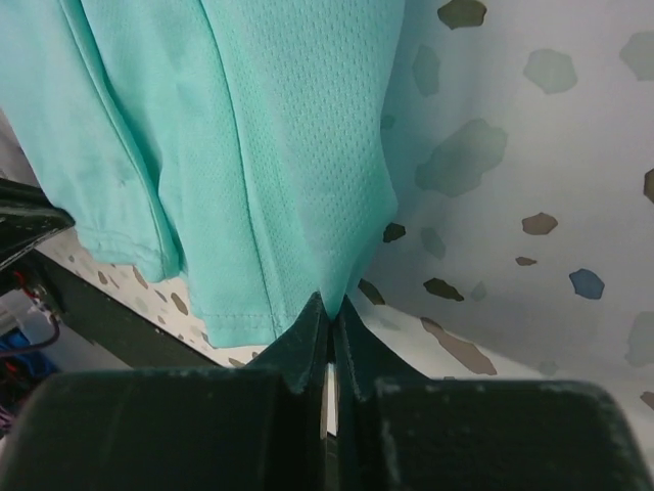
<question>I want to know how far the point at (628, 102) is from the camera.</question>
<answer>Depth: 7.8 cm.</answer>
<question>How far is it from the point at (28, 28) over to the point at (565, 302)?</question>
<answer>I get 23.3 cm.</answer>
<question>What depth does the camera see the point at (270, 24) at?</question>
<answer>9.6 cm.</answer>
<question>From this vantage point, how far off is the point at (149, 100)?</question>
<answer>Depth: 15.6 cm.</answer>
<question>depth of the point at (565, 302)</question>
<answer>Around 11.0 cm.</answer>
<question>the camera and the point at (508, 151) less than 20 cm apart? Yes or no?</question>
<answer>Yes</answer>
